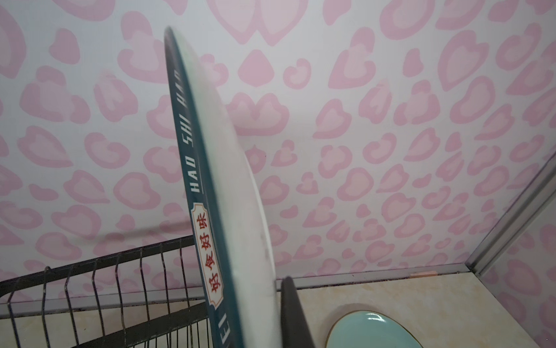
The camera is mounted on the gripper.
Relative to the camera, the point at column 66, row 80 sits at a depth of 261 millimetres.
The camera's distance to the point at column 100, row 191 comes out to 347 millimetres.
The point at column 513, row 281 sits 562 millimetres from the camera.
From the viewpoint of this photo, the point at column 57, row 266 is 412 millimetres away.
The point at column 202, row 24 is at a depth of 258 millimetres.
